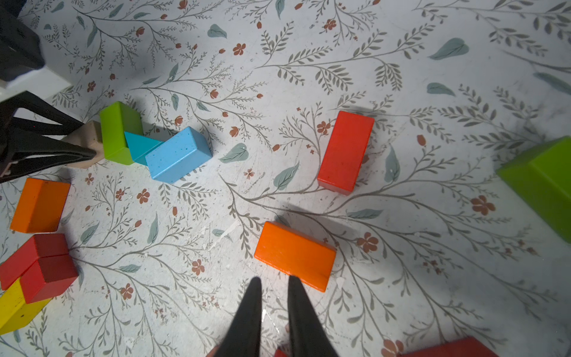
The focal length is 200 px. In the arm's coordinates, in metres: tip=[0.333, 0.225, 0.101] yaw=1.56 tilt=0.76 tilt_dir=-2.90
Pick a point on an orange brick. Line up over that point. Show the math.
Orange brick: at (293, 256)
Going straight down, the gripper lands at: (295, 268)
Offset right in the picture ≈ -0.001 m
Offset up in the picture ≈ 0.008 m
Picture right, in the arm's axes = (cos(yaw), sin(yaw)) = (cos(1.56), sin(1.56)) = (0.011, 1.000)
Picture up, in the arm's axes = (-sin(yaw), cos(yaw)) = (-1.000, 0.011)
Move = offset right × picture right + offset up × picture up = -0.001 × (0.011, 1.000) + 0.008 × (-1.000, 0.011) = (-0.008, -0.001) m
Target = tip + move = (0.333, 0.225) + (-0.008, -0.001) = (0.325, 0.224) m
Length of the move = √((-0.008)² + (-0.001)²) = 0.008 m
Lined up to begin with (within 0.02 m)? 0.008 < 0.02, so yes
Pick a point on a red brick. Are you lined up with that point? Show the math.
Red brick: at (344, 151)
Going straight down, the gripper lands at: (295, 268)
Offset right in the picture ≈ 0.042 m
Offset up in the picture ≈ 0.085 m
Picture right, in the arm's axes = (cos(yaw), sin(yaw)) = (cos(1.56), sin(1.56)) = (0.011, 1.000)
Picture up, in the arm's axes = (-sin(yaw), cos(yaw)) = (-1.000, 0.011)
Move = offset right × picture right + offset up × picture up = 0.042 × (0.011, 1.000) + 0.085 × (-1.000, 0.011) = (-0.085, 0.043) m
Target = tip + move = (0.333, 0.225) + (-0.085, 0.043) = (0.248, 0.268) m
Length of the move = √((-0.085)² + 0.043²) = 0.095 m
Lined up (within 0.02 m)? 0.095 ≥ 0.02, so no
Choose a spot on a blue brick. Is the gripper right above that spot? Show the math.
Blue brick: at (177, 155)
Going straight down, the gripper lands at: (295, 268)
Offset right in the picture ≈ -0.117 m
Offset up in the picture ≈ 0.094 m
Picture right, in the arm's axes = (cos(yaw), sin(yaw)) = (cos(1.56), sin(1.56)) = (0.011, 1.000)
Picture up, in the arm's axes = (-sin(yaw), cos(yaw)) = (-1.000, 0.011)
Move = offset right × picture right + offset up × picture up = -0.117 × (0.011, 1.000) + 0.094 × (-1.000, 0.011) = (-0.095, -0.116) m
Target = tip + move = (0.333, 0.225) + (-0.095, -0.116) = (0.238, 0.109) m
Length of the move = √((-0.095)² + (-0.116)²) = 0.150 m
Lined up (within 0.02 m)? 0.150 ≥ 0.02, so no
